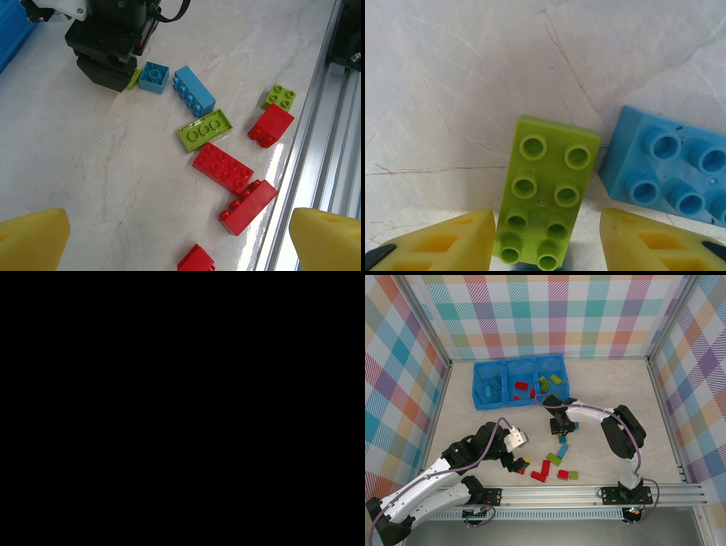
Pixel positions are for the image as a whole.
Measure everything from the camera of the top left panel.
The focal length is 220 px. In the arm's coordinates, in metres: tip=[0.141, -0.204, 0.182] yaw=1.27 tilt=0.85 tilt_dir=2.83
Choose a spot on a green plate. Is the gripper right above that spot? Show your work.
Green plate: pixel (205, 130)
Spot straight below the gripper: (177, 226)
Error right in the picture ~ 0.035 m
Error up in the picture ~ 0.112 m
Picture right, in the arm's axes = (cos(yaw), sin(yaw)) = (cos(1.27), sin(1.27)) = (0.296, 0.955)
Picture up, in the arm's axes = (-sin(yaw), cos(yaw)) = (-0.955, 0.296)
Move = error right * picture right + error up * picture up = 0.035 * (0.296, 0.955) + 0.112 * (-0.955, 0.296) = (-0.097, 0.067) m
Target = tip + move = (0.141, -0.204) + (-0.097, 0.067) = (0.044, -0.137) m
Distance to move = sqrt((-0.097)**2 + 0.067**2) = 0.118 m
Lined up (within 0.02 m)? 0.118 >= 0.02, so no
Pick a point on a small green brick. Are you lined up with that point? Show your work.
Small green brick: pixel (278, 97)
Spot straight below the gripper: (177, 226)
Error right in the picture ~ 0.132 m
Error up in the picture ~ 0.152 m
Picture right, in the arm's axes = (cos(yaw), sin(yaw)) = (cos(1.27), sin(1.27)) = (0.296, 0.955)
Picture up, in the arm's axes = (-sin(yaw), cos(yaw)) = (-0.955, 0.296)
Move = error right * picture right + error up * picture up = 0.132 * (0.296, 0.955) + 0.152 * (-0.955, 0.296) = (-0.106, 0.171) m
Target = tip + move = (0.141, -0.204) + (-0.106, 0.171) = (0.035, -0.033) m
Distance to move = sqrt((-0.106)**2 + 0.171**2) = 0.201 m
Lined up (within 0.02 m)? 0.201 >= 0.02, so no
